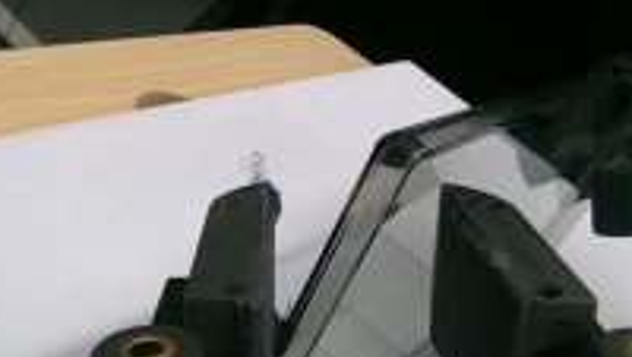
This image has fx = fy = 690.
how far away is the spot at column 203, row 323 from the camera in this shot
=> About 7.4 cm from the camera.
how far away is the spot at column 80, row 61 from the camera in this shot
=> About 43.2 cm from the camera.
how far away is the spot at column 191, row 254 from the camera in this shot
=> About 30.3 cm from the camera.
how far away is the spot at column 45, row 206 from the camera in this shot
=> About 29.0 cm from the camera.
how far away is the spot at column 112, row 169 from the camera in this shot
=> About 32.6 cm from the camera.
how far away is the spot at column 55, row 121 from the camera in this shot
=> About 37.5 cm from the camera.
